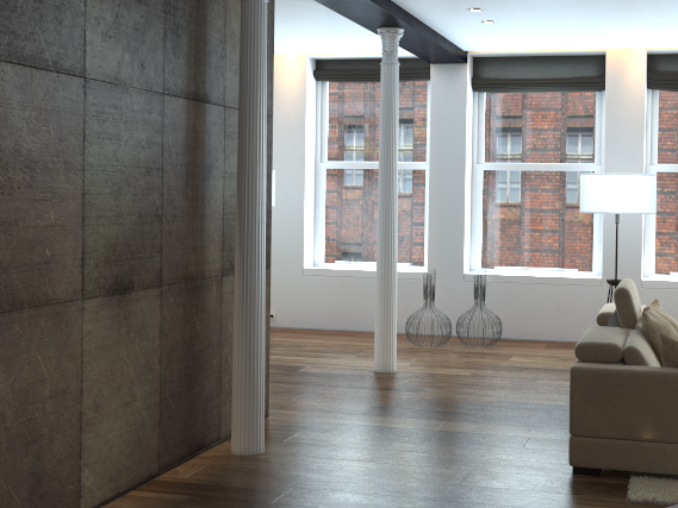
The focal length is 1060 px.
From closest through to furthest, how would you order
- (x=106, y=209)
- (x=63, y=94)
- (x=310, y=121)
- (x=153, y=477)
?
(x=63, y=94), (x=106, y=209), (x=153, y=477), (x=310, y=121)

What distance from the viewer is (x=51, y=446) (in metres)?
4.70

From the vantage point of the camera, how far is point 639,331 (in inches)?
252

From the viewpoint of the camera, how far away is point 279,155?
11.7 meters

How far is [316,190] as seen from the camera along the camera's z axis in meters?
11.9

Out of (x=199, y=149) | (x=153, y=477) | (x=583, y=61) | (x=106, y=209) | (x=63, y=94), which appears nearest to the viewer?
(x=63, y=94)

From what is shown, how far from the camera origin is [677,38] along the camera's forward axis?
9589mm

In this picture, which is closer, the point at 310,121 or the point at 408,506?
the point at 408,506

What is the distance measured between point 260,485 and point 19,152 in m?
2.13

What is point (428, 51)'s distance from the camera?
1016cm

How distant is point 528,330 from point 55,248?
7074 mm

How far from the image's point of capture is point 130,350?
532 centimetres

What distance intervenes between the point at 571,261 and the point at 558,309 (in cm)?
60

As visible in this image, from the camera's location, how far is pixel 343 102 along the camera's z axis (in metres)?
11.8

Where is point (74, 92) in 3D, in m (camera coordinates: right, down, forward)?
(-1.17, -0.72, 4.75)

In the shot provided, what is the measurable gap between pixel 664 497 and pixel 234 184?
3.04 metres

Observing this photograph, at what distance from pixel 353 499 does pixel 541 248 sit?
6.41m

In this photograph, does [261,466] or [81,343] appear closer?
[81,343]

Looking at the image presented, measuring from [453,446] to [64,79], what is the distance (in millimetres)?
3147

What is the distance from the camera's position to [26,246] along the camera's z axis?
447cm

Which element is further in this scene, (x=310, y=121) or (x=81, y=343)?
(x=310, y=121)

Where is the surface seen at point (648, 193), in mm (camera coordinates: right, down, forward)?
(2814, -550, 9433)

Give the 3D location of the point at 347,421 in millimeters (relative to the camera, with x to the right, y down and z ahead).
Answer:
(59, 1102, 7004)
